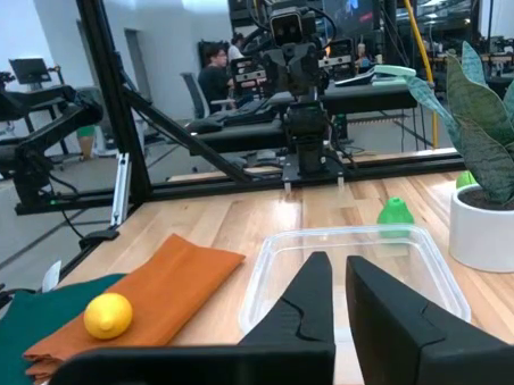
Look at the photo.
Q1. In this image, is the potted plant at [502, 131] less than 0.25 m from the tips of the fingers? Yes or no?
A1. No.

Q2. How far ahead of the fingertips, along the gripper's axis, is the white plant pot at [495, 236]? Roughly is fine.
A2. Approximately 0.26 m.

Q3. how far is the white plant pot off the gripper centerline, left or right? Roughly is fine.
A3. Right 0.20 m.

